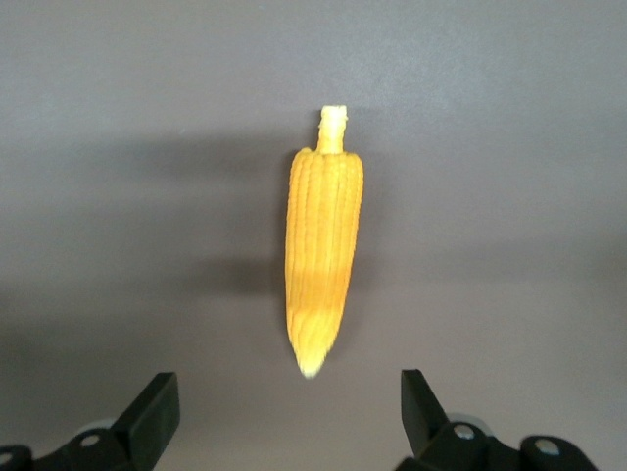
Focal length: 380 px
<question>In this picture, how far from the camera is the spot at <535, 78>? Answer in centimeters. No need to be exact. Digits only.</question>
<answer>26</answer>
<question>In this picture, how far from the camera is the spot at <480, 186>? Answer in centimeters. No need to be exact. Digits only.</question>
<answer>28</answer>
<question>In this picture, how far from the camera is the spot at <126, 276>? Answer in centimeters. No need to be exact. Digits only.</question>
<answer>31</answer>
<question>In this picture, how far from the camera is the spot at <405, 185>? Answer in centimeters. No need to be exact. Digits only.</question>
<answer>28</answer>
